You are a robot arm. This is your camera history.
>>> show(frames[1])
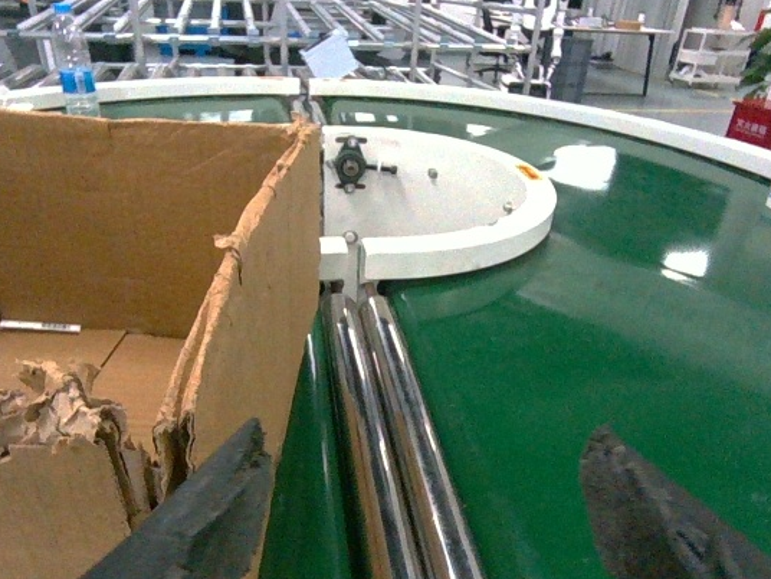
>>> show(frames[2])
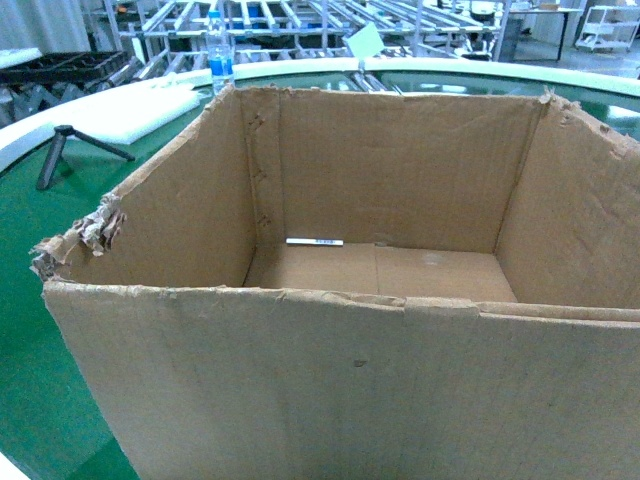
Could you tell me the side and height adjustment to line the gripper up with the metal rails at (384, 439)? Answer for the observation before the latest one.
Left by 0.1 inches, down by 9.0 inches.
